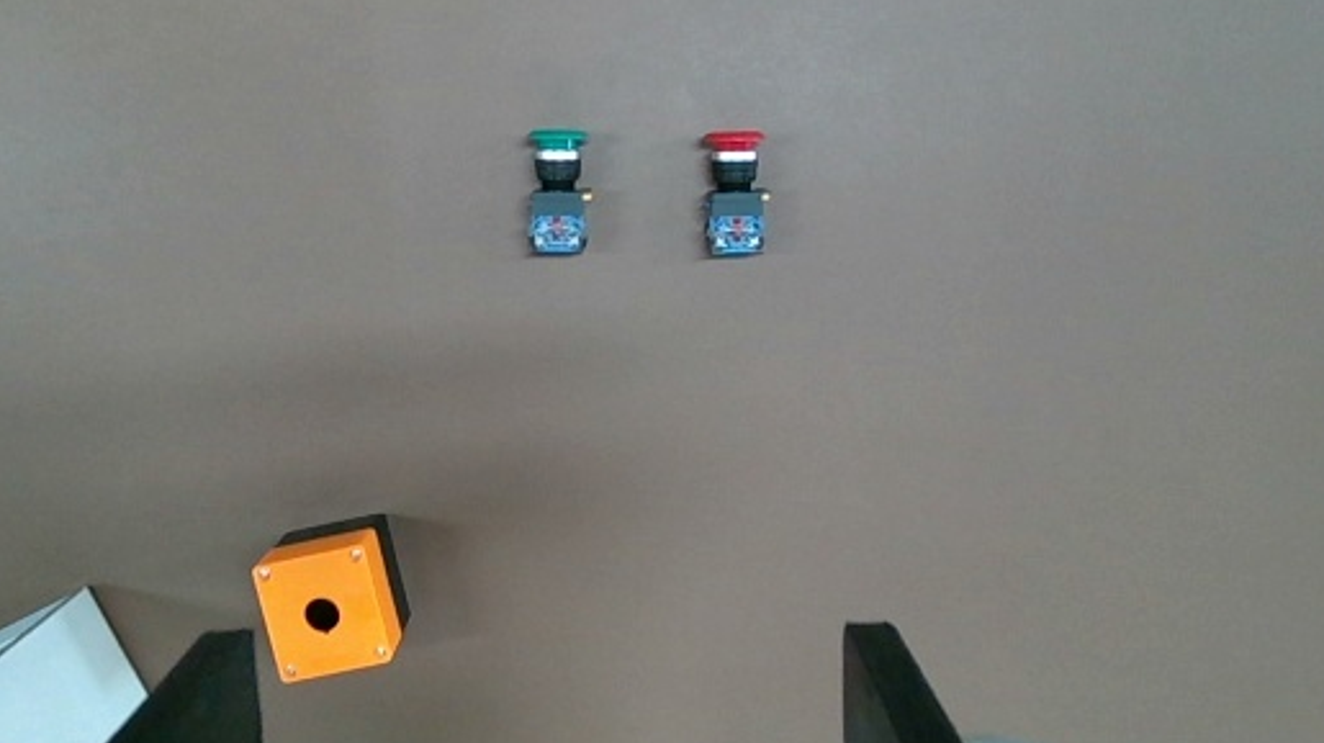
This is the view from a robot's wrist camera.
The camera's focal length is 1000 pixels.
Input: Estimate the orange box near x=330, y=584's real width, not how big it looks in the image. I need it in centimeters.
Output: 8.7 centimeters
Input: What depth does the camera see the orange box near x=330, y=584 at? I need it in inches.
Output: 24.3 inches
